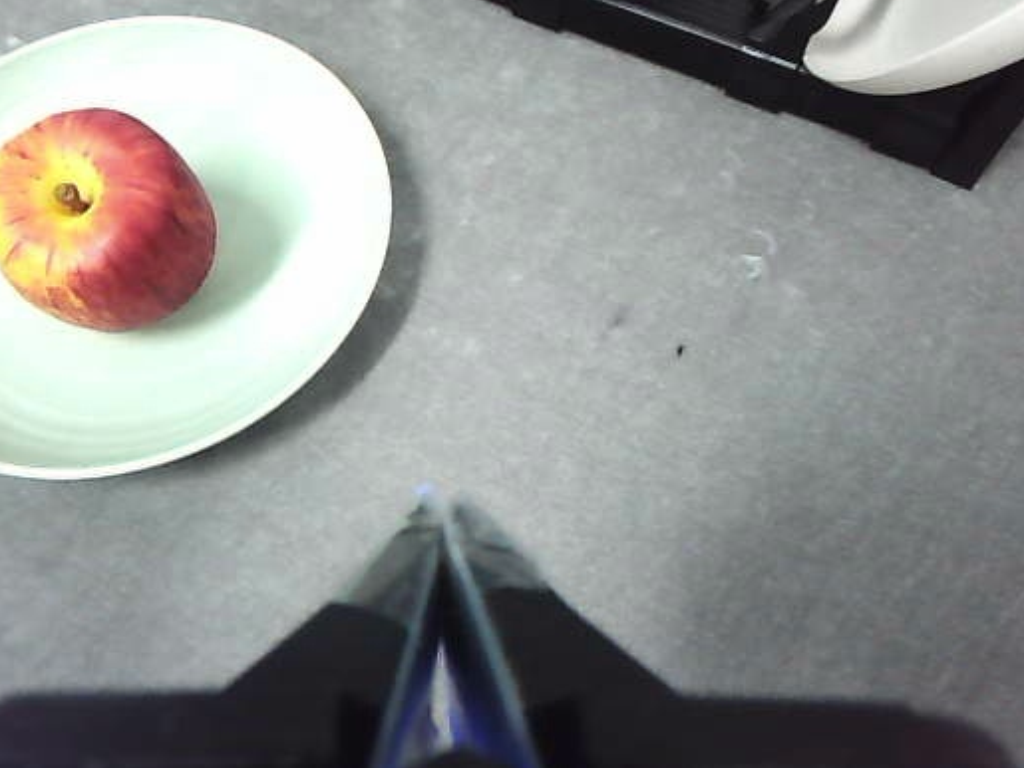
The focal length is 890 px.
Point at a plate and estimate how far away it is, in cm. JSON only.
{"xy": [249, 301], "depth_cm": 33.3}
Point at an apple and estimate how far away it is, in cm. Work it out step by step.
Pixel: (96, 217)
Opposite edges: (33, 126), (162, 320)
Apparent span = √((162 - 33)² + (320 - 126)²) = 233 px
Actual span ≈ 7.2 cm
Distance from the camera = focal length × actual span / apparent span = 890 × 7.2 / 233 = 27.5 cm
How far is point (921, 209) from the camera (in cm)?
34.7
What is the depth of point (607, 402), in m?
0.316
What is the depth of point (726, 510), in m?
0.297
